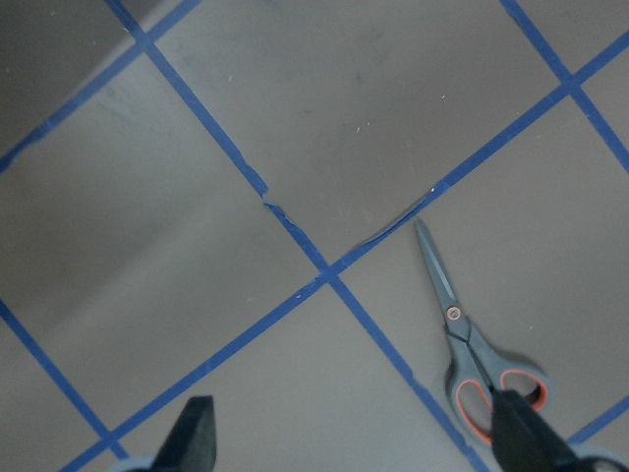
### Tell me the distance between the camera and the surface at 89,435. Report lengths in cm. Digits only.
39.4

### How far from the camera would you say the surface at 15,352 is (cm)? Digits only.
39.0

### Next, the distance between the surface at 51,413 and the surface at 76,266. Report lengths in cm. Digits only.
13.2

